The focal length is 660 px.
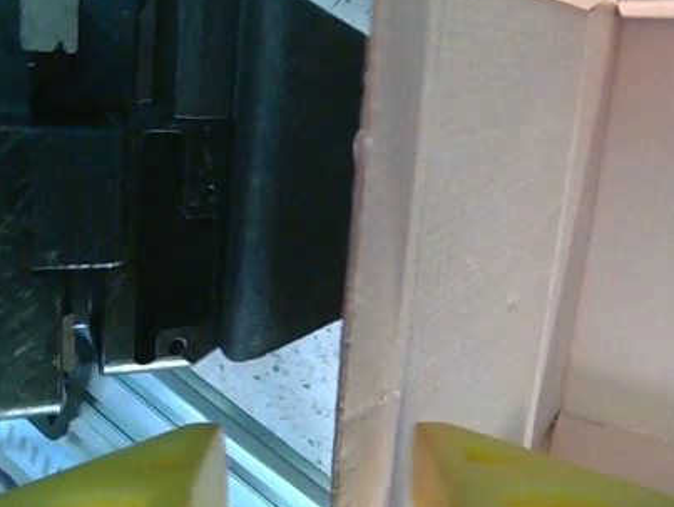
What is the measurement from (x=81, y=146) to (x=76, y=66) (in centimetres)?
1.7

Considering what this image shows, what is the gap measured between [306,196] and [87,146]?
36mm

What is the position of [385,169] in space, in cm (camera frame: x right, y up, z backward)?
(0.7, 1.2, -9.2)

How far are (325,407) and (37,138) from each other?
23.7 centimetres

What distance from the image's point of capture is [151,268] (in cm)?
10.3

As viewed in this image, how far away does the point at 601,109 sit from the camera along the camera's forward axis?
214 mm

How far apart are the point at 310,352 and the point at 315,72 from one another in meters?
0.209

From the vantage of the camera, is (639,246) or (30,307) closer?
(30,307)

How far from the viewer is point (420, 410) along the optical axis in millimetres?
122

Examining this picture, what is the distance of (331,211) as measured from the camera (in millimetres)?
109

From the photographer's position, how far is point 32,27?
3.20 inches

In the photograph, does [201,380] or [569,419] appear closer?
[569,419]

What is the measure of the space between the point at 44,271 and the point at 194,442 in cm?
3.0

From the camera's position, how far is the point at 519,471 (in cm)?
7.6

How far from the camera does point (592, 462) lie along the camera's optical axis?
24.4 cm

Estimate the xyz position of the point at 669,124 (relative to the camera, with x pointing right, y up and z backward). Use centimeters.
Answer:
(10.7, 4.1, -21.1)

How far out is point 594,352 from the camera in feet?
0.789

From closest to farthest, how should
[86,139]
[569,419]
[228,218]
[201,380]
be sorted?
1. [86,139]
2. [228,218]
3. [569,419]
4. [201,380]

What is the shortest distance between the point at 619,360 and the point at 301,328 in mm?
166

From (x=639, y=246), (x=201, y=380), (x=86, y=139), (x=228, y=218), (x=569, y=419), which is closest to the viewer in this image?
(x=86, y=139)

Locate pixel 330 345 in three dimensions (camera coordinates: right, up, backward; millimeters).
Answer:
(-3, -40, -290)

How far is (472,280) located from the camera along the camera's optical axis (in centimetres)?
13.5
